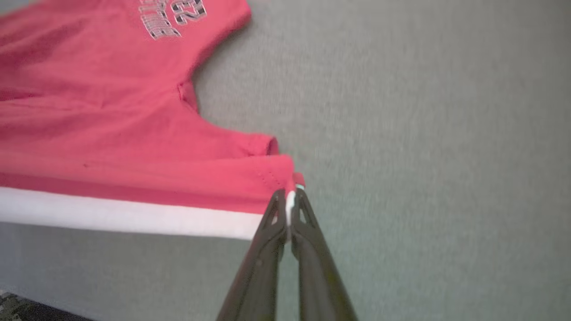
Straight-line distance, the spot at (x=409, y=279) to the garment near (x=111, y=111): 30 cm.
Straight-line distance, the spot at (x=283, y=147) to the spot at (x=484, y=207): 19 cm.
Straight-line distance, the spot at (x=444, y=33) to the spot at (x=482, y=170): 15 cm.
Straight-line distance, the spot at (x=170, y=264) to the spot at (x=512, y=17): 46 cm.
Looking through the camera, the garment near (x=111, y=111) is about 19 cm away.
